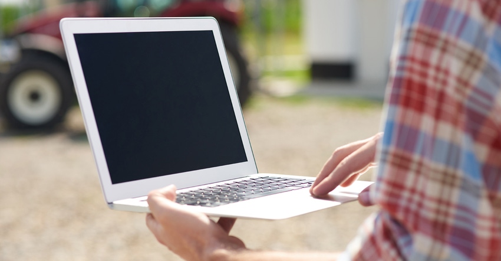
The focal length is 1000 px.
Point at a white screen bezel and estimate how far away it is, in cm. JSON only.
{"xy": [92, 125], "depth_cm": 115.4}
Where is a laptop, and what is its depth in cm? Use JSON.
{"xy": [175, 121], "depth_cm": 120.9}
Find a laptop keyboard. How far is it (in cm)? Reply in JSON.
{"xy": [240, 191], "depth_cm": 116.9}
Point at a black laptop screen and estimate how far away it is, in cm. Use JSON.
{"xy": [160, 103], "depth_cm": 120.3}
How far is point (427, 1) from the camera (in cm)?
82.9
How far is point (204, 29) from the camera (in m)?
1.286
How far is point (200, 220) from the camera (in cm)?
100.4
